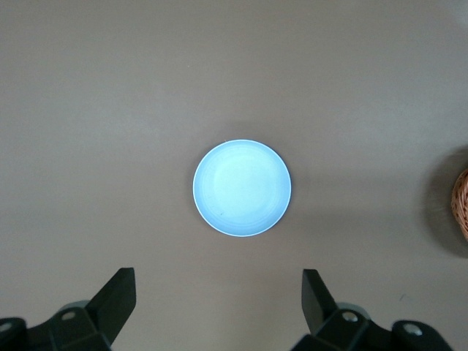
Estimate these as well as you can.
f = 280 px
How far does the light blue plate lie from the point of view of this shot? 59.0 centimetres.
Let's figure out how wide the light blue plate is. 19.8 centimetres.
